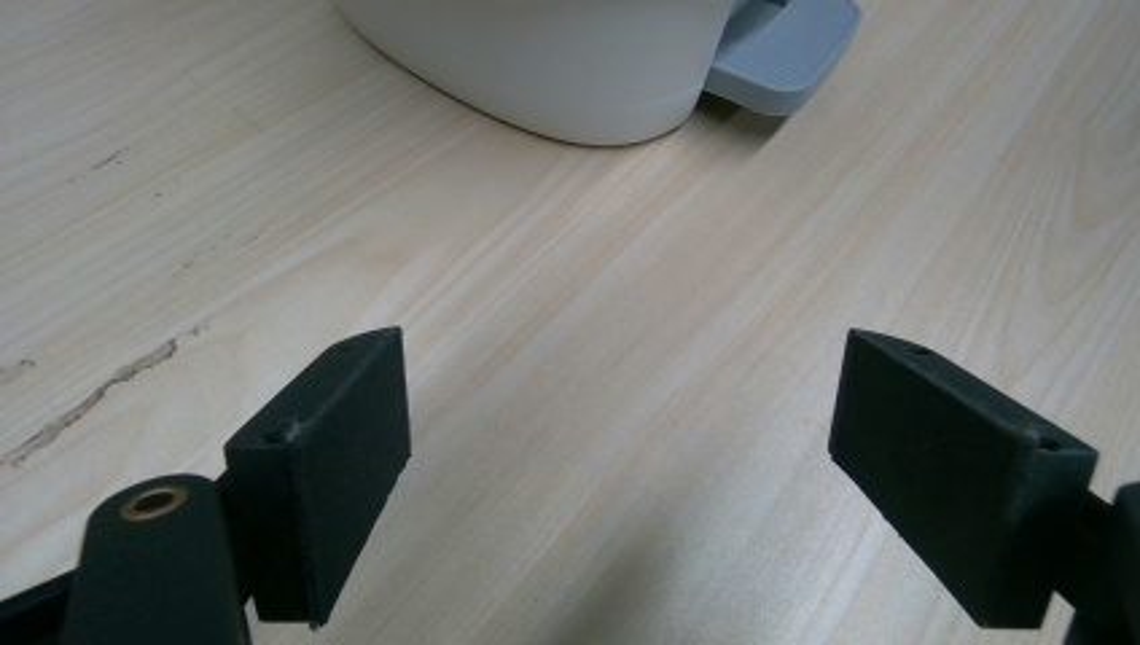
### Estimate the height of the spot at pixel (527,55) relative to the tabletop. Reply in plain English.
Its height is 1.4 inches.

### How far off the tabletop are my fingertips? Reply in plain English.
I'd estimate 2.2 inches.

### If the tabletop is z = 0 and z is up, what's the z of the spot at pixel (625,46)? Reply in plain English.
It's 1.8 inches up.

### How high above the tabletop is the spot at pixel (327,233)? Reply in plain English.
Its height is 0.0 inches.

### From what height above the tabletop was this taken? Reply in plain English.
It's 6.2 inches up.

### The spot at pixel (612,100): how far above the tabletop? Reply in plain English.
It's 1.0 inches up.

